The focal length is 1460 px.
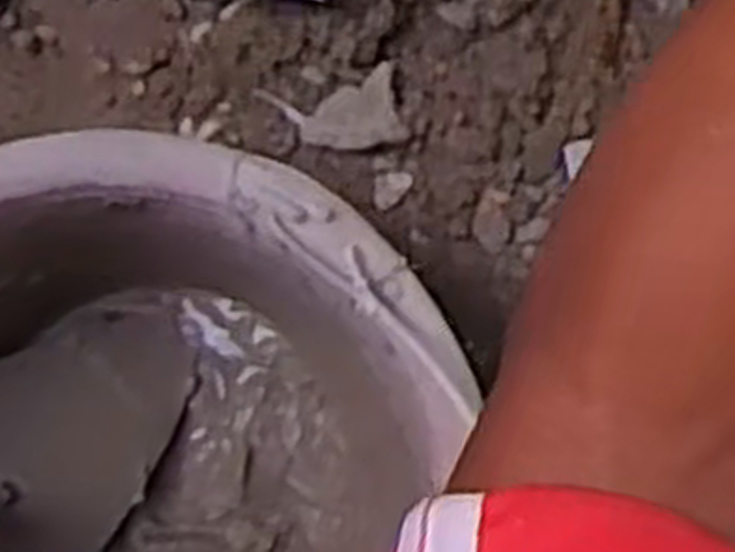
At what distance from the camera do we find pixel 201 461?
0.647 m

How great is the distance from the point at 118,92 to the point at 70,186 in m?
0.134

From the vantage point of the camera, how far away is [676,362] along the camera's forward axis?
25.9 cm

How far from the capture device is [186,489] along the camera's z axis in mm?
643

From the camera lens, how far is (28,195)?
1.678 feet

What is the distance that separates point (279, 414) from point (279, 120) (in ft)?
0.423

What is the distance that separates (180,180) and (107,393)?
152 millimetres

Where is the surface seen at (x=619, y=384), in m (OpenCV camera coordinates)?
(0.046, 0.020, 0.262)

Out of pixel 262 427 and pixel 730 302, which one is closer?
pixel 730 302

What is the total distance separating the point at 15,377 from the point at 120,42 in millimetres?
150

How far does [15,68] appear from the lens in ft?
2.113

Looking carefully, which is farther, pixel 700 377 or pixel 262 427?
pixel 262 427

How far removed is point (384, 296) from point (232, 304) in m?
0.159

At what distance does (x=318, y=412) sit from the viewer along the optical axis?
643mm

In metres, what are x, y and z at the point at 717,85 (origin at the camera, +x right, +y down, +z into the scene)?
(0.059, -0.032, 0.246)

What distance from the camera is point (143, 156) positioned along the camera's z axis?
19.59 inches

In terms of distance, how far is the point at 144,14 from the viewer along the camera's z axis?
0.628m

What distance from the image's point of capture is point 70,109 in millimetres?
642

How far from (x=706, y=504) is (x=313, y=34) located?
39.0cm

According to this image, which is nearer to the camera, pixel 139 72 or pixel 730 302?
pixel 730 302

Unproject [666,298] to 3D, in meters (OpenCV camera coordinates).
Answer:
(0.053, 0.004, 0.256)
